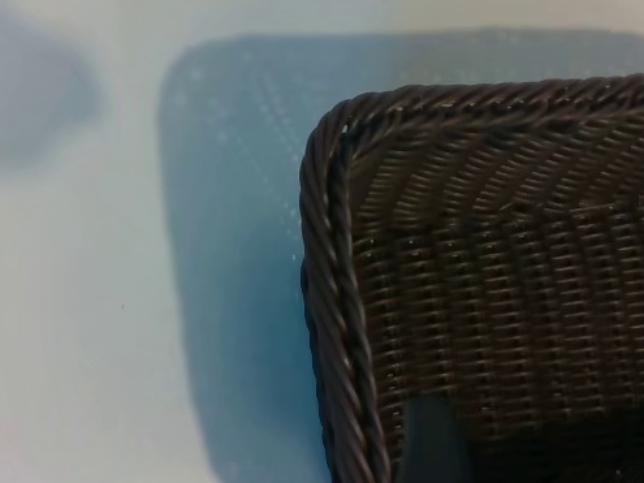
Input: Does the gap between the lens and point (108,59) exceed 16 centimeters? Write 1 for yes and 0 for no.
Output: 1
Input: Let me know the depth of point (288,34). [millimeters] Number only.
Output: 350
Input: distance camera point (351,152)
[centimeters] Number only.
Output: 25.0
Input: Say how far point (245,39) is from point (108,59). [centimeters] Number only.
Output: 6.9
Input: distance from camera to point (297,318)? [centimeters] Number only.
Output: 33.2
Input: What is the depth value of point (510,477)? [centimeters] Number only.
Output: 35.7
